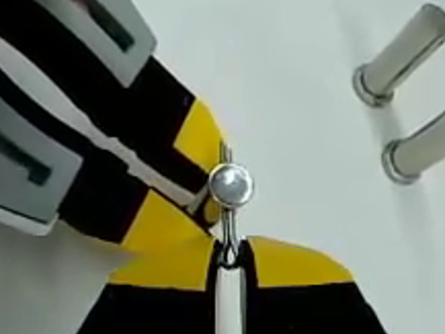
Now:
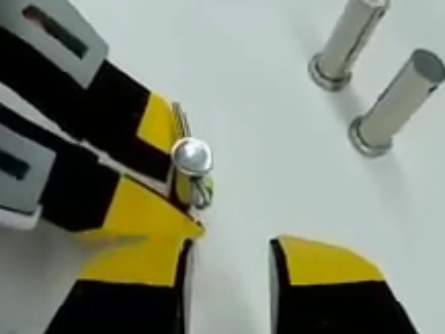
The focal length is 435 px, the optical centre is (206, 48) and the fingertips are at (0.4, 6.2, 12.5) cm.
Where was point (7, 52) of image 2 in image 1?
[44, 33]
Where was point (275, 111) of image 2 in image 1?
[314, 122]
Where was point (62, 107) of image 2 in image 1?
[97, 102]
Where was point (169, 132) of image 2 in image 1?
[208, 148]
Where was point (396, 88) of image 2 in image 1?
[442, 123]
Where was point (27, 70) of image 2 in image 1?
[63, 57]
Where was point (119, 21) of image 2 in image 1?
out of view
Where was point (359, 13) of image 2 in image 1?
[420, 36]
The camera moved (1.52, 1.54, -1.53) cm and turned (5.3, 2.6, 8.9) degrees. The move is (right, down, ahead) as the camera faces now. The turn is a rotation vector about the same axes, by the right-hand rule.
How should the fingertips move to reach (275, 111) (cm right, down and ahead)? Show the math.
In image 1: (314, 122)
Lens distortion: small
Corrected for the turn = (314, 122) rotated by (-5.3, -2.6, -8.9) degrees = (308, 147)
Parallax in y = 147 - 111 = 36 px
Pixels from centre = 147 - 48 = 99 px
Depth = (focal length * move down - pixels from centre * move ahead) / parallax = (435 * 1.54 - 99 * (-1.53)) / 36 = (669.9 - (-151.47)) / 36 = 821.37 / 36 = 22.8 cm
Right of the camera = (x - centre x) * depth / focal length = (275 - 206) * 22.8 / 435 = 3.6 cm
Down from the camera = (y - centre y) * depth / focal length = (111 - 48) * 22.8 / 435 = 3.3 cm
Offset = (right, down, depth) - fingertips = (3.6, 3.3, 22.8) - (0.4, 6.2, 12.5) = (3.2, -2.9, 10.3) cm
Would closing now pinch that exact spot? no
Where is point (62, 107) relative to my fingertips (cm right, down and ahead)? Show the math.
In image 1: (97, 102)
Lens distortion: small
Corrected for the turn = (97, 102) rotated by (-5.3, -2.6, -8.9) degrees = (87, 163)
Parallax in y = 163 - 107 = 56 px
Pixels from centre = 163 - 48 = 115 px
Depth = (focal length * move down - pixels from centre * move ahead) / parallax = (435 * 1.54 - 115 * (-1.53)) / 56 = (669.9 - (-175.95)) / 56 = 845.85 / 56 = 15.1 cm
Right of the camera ≈ -5.2 cm
Down from the camera ≈ 2.2 cm
Offset = (right, down, depth) - fingertips = (-5.2, 2.2, 15.1) - (0.4, 6.2, 12.5) = (-5.6, -4.0, 2.6) cm
Would closing now pinch that exact spot? no
